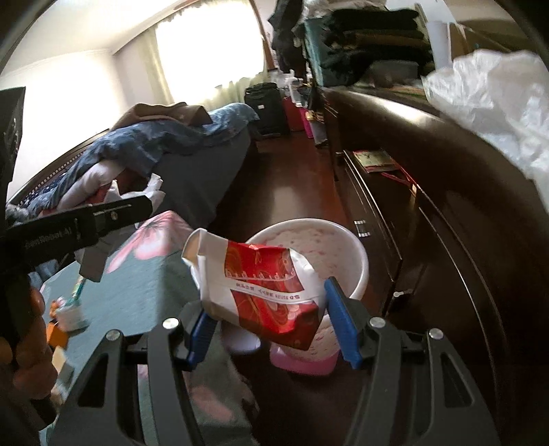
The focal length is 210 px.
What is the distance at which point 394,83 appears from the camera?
1.275 ft

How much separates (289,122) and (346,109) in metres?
2.202

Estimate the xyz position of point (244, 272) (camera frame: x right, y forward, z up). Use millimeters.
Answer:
(-15, 100, -22)

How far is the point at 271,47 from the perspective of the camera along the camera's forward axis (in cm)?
105.6

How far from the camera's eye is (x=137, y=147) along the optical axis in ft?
1.671

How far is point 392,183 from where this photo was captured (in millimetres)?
541

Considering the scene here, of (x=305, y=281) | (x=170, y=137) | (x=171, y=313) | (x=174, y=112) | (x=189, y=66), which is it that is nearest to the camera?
(x=305, y=281)

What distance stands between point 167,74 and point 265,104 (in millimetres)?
1681

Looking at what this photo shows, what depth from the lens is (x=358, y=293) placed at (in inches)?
9.79

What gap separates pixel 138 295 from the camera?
223 mm

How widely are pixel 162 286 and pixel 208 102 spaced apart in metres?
3.110

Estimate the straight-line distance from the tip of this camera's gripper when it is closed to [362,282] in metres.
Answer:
0.178

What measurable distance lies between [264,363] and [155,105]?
1027 millimetres

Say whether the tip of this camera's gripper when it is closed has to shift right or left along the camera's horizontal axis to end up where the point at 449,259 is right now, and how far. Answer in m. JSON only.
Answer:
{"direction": "right", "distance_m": 0.187}

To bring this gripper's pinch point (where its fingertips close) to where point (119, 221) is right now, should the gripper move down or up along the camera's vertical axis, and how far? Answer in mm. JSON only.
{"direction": "up", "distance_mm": 41}

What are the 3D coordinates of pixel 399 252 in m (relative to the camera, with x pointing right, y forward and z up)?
(0.238, 0.355, -0.048)

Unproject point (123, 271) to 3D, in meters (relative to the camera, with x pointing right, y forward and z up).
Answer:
(-0.248, 0.273, -0.071)

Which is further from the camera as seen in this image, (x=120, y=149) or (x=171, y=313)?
(x=120, y=149)

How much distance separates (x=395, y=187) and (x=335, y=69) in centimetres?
40.0

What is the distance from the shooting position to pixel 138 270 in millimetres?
265

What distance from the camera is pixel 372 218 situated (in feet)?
1.675

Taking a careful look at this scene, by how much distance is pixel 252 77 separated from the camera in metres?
2.325

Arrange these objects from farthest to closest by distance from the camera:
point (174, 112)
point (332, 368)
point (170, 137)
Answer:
point (174, 112)
point (170, 137)
point (332, 368)

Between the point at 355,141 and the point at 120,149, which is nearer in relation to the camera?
the point at 120,149

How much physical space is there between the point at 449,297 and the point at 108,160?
840 mm

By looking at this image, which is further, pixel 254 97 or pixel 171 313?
pixel 254 97

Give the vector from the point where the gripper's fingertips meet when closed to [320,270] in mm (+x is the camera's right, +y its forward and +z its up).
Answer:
(98, 327, -59)
